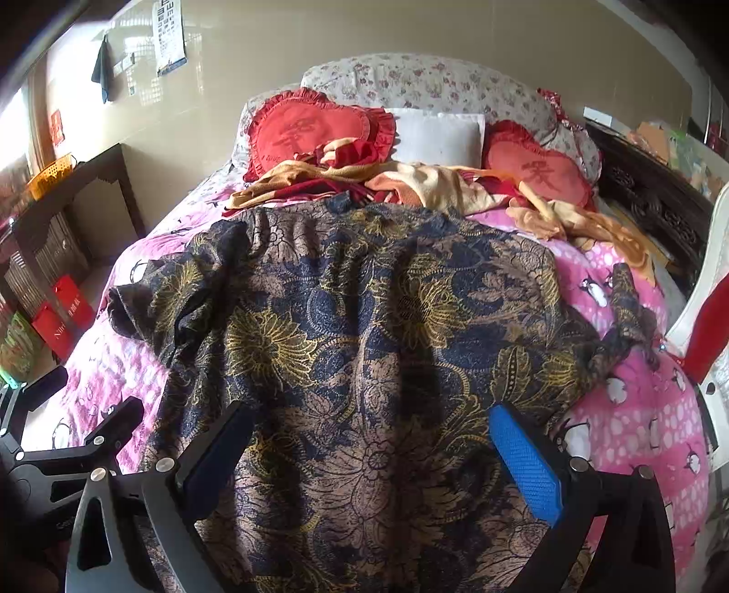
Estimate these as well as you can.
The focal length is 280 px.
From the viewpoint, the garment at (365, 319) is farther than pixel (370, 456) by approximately seven centimetres.
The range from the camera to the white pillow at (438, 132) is sixty-one centimetres.
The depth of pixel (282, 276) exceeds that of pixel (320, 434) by seven centimetres.
